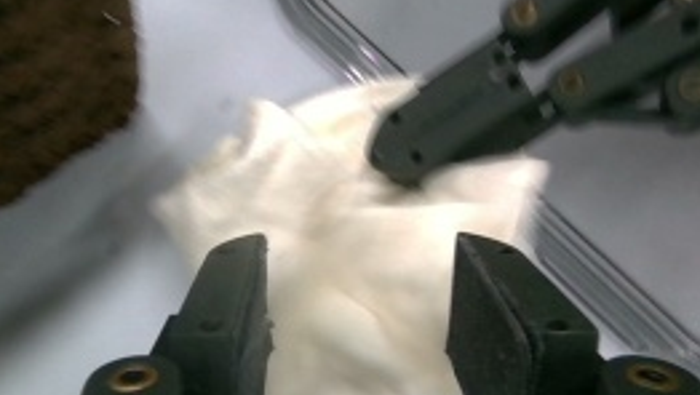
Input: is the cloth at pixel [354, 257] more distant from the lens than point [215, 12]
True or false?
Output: false
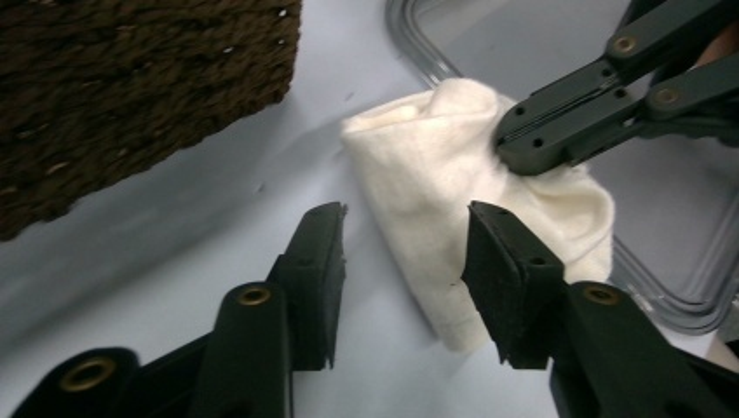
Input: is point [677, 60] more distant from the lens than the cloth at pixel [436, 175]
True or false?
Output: true
